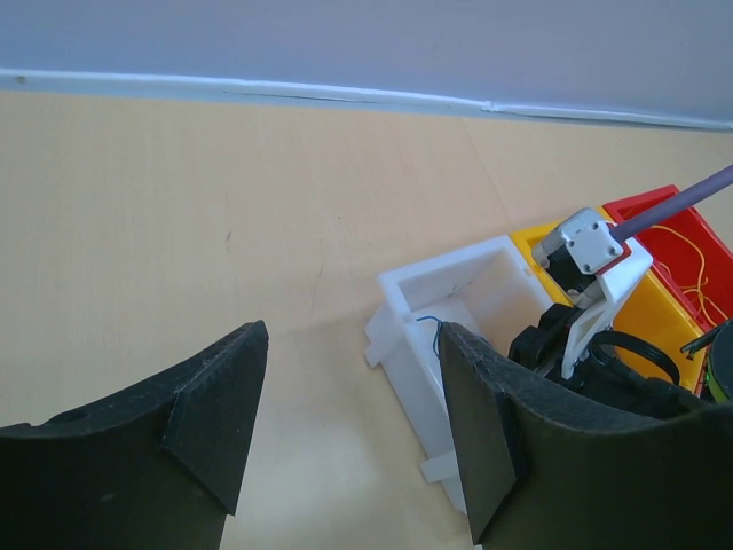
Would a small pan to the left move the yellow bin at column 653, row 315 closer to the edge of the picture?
Yes.
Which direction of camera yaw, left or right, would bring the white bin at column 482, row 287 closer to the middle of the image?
Right.
